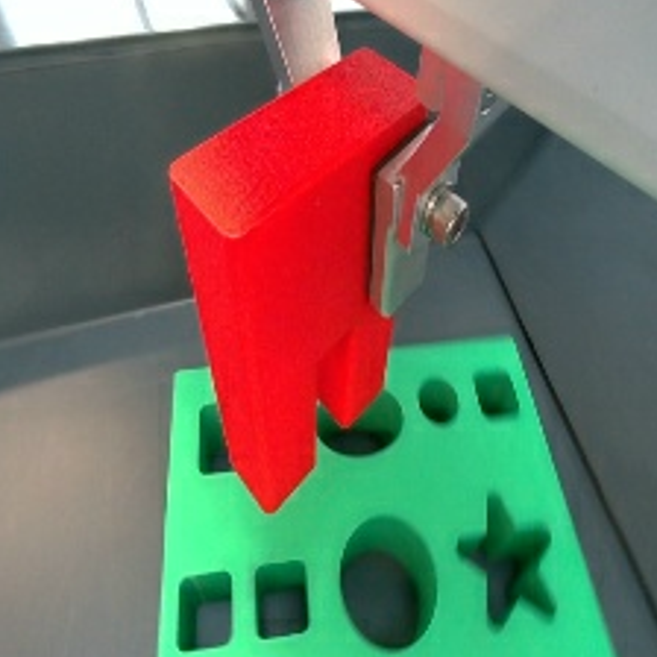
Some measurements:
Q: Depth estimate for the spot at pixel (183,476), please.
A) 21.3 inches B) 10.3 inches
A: B
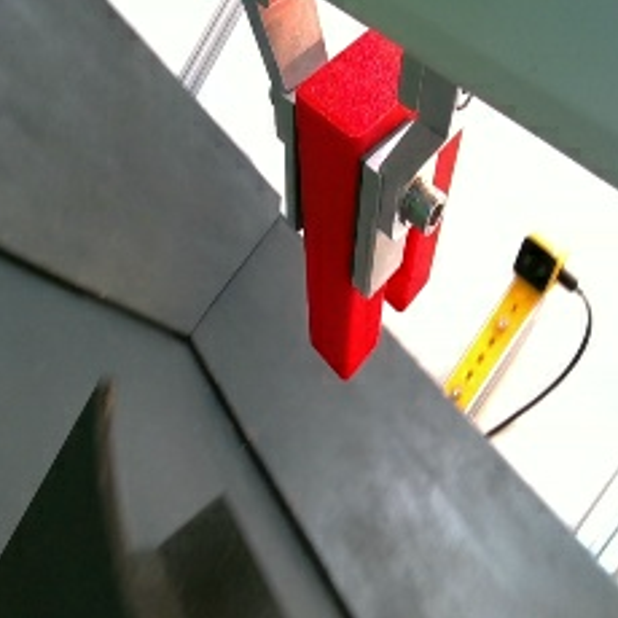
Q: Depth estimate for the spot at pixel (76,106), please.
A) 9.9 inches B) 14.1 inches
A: B
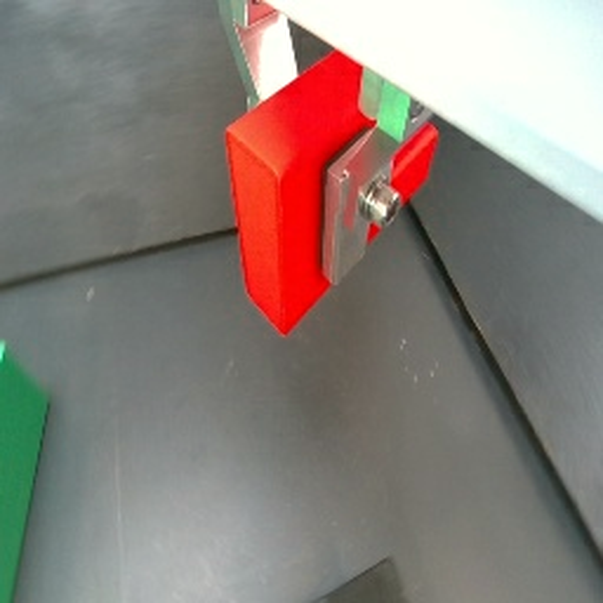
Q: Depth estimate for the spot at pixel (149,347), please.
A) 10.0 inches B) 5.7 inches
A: A
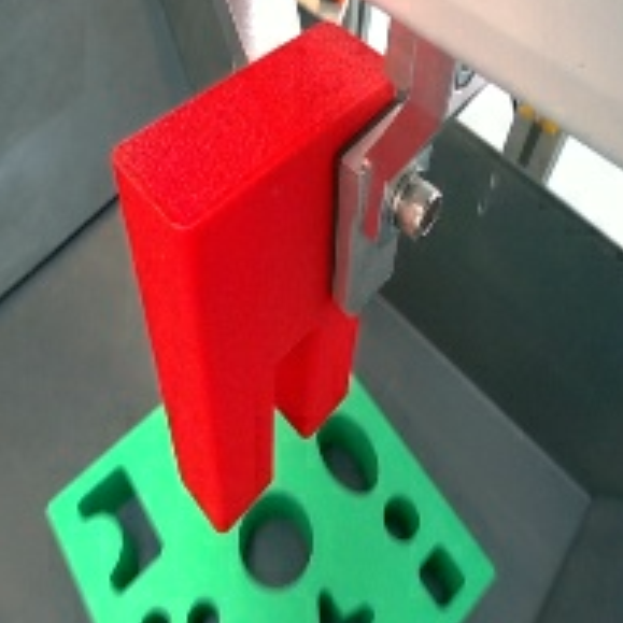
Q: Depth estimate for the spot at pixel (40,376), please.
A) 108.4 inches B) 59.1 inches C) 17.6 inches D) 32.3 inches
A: C
